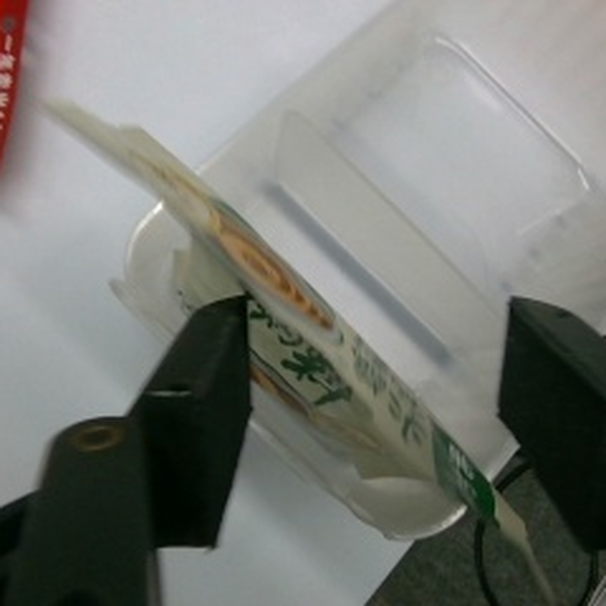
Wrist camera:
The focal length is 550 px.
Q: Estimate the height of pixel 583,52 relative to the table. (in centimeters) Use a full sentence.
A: Pixel 583,52 is 4.6 cm above the table.
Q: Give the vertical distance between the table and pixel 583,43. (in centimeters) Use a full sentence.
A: Measured up from the table, pixel 583,43 is at 4.9 cm.
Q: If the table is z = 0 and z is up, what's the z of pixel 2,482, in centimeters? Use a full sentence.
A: Pixel 2,482 is 0.0 cm above the table.
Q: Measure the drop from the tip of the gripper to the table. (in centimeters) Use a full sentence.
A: The tool tip's height over the table is 14.2 cm.
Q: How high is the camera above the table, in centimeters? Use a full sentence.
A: The lens's height over the table is 25.0 cm.
